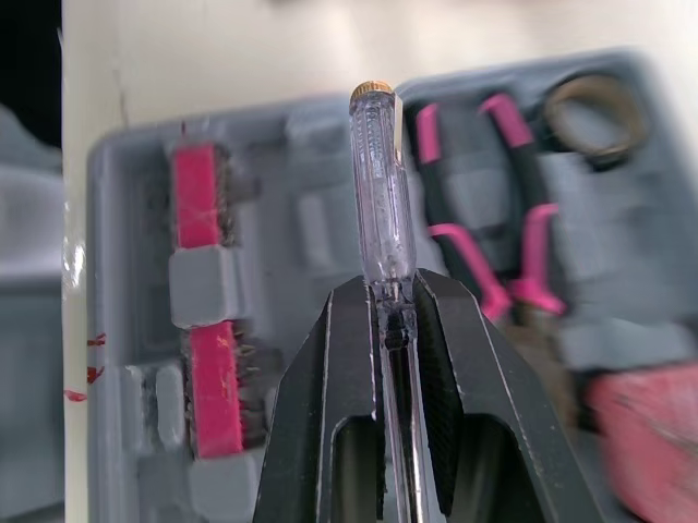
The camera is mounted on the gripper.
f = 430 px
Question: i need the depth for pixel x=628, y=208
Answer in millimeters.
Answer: 170 mm

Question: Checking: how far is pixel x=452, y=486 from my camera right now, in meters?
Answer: 0.063 m

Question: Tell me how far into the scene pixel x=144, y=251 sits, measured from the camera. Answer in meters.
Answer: 0.177 m

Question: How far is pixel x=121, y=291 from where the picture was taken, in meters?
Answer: 0.169 m

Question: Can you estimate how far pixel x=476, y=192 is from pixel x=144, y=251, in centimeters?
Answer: 13.9 cm

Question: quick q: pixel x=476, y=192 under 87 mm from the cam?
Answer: No

